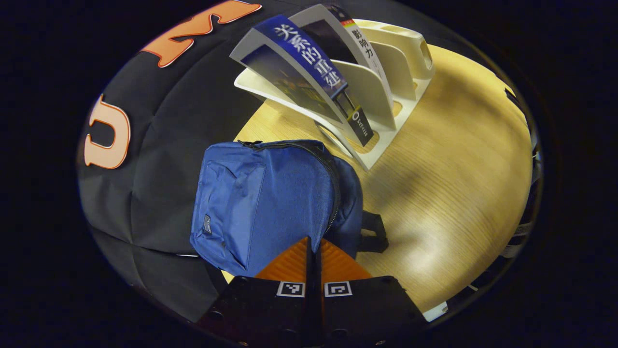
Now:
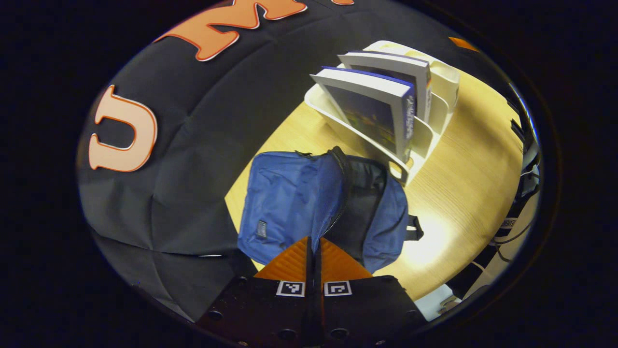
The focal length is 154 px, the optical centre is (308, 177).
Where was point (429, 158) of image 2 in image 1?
[402, 129]
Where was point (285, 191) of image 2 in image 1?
[226, 183]
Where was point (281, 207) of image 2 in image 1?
[222, 200]
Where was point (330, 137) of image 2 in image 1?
[287, 124]
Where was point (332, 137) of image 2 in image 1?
[288, 123]
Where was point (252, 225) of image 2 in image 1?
[201, 220]
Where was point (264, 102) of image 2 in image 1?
[224, 97]
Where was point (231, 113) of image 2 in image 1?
[191, 110]
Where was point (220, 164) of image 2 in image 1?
[187, 161]
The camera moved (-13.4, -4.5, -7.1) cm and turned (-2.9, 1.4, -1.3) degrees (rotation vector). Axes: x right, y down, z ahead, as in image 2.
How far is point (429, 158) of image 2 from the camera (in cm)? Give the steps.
Match in image 1: (402, 129)
Lens distortion: too large to triangulate
Estimated depth ≈ 29.1 cm
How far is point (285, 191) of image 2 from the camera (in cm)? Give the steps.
Match in image 1: (226, 183)
Lens distortion: too large to triangulate
Estimated depth ≈ 37.8 cm
